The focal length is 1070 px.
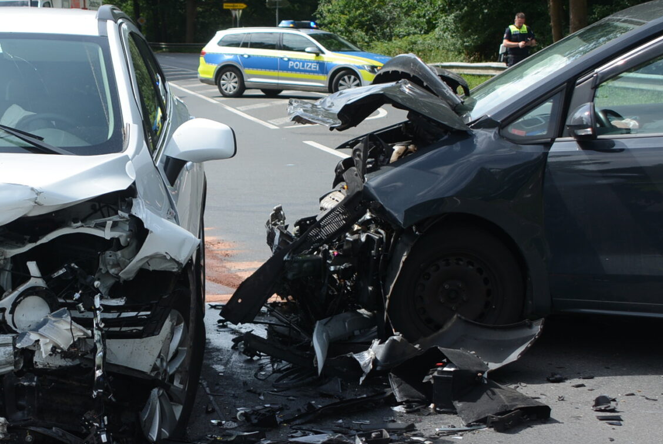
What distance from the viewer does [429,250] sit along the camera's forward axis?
579cm

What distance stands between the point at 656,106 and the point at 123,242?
3198 millimetres

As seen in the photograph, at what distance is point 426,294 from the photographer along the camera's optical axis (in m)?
5.82

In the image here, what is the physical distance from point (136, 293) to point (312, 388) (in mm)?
1651

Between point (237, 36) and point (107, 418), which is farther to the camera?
point (237, 36)

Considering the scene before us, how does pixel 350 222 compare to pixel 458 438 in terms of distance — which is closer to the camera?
pixel 458 438

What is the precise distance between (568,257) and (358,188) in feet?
3.74

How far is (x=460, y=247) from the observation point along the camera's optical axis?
19.0ft

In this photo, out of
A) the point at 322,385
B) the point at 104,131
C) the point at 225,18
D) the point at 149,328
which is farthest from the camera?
the point at 225,18

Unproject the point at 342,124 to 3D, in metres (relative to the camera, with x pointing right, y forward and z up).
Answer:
(0.06, 6.51, 0.58)

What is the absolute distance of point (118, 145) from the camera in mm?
4567

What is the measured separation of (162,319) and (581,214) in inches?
103

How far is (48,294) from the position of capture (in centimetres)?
381

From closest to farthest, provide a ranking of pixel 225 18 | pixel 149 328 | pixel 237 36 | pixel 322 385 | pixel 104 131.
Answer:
pixel 149 328 → pixel 104 131 → pixel 322 385 → pixel 237 36 → pixel 225 18

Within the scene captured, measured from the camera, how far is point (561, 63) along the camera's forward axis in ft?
20.0

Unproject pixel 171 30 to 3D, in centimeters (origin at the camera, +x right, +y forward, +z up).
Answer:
(-1142, 7634, 1359)

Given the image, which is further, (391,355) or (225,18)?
(225,18)

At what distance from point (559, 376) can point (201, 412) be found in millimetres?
1955

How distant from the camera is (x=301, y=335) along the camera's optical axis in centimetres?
610

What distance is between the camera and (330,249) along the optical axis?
6133 mm

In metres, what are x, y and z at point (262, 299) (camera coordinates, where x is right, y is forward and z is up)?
(-0.37, 5.75, -0.42)

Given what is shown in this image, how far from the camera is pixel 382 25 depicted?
5448 centimetres

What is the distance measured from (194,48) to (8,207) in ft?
215
